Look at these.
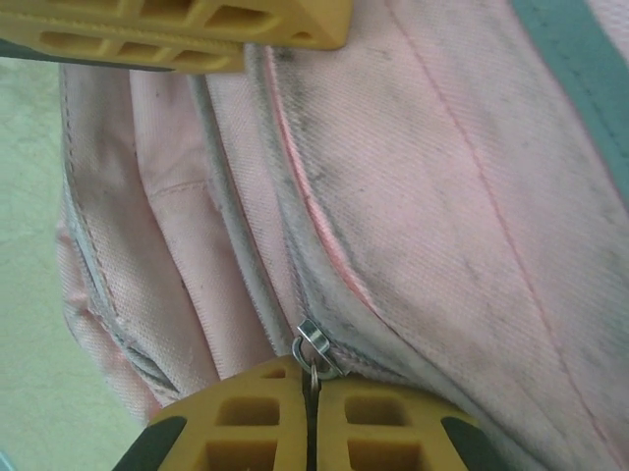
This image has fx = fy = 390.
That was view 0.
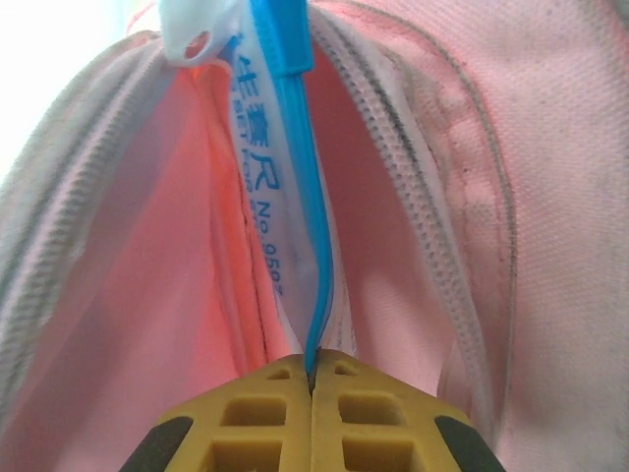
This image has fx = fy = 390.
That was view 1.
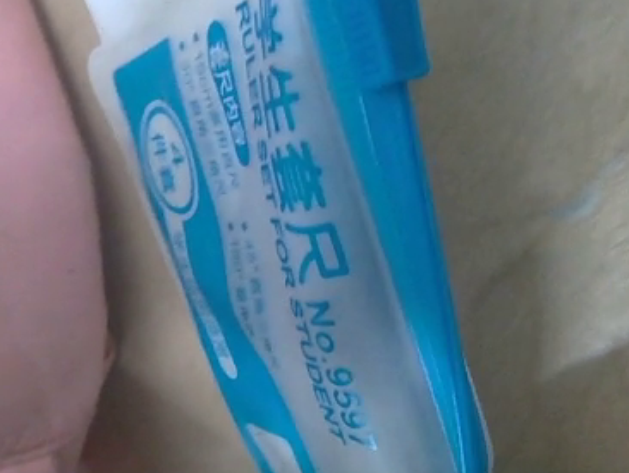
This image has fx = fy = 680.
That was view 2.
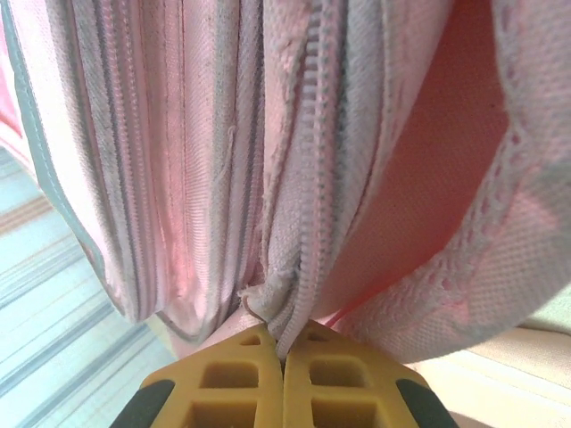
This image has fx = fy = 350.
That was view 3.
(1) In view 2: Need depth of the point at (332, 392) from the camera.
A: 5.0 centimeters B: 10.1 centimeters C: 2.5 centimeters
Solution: B
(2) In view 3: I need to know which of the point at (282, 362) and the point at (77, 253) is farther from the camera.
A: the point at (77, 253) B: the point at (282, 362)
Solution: A
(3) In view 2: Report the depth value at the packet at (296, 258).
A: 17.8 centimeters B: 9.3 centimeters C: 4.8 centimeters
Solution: B
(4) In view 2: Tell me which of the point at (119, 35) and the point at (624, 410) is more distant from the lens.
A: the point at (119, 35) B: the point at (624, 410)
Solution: A
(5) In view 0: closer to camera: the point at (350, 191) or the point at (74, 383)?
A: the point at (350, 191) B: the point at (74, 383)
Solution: A
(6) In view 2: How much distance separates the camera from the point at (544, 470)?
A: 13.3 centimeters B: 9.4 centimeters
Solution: B
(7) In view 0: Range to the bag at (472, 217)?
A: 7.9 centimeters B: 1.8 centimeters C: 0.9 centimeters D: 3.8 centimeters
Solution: A
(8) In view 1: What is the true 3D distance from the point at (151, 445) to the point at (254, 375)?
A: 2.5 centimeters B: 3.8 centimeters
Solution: A
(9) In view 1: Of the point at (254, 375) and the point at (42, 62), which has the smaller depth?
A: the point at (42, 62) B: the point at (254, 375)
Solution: B
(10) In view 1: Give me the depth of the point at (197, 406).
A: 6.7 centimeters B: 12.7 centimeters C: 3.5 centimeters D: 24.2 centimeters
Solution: A
